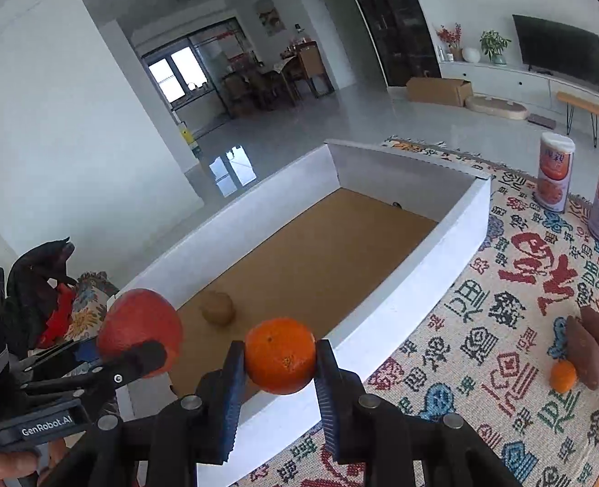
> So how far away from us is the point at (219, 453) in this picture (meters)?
Approx. 0.056 m.
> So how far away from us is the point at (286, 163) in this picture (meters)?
Approx. 2.193 m.
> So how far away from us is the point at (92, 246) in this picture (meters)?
Approx. 1.622 m.
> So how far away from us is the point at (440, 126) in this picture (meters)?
Approx. 1.916 m.
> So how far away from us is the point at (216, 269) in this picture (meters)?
Approx. 0.455 m.
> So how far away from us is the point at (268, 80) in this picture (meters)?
Approx. 3.862 m.
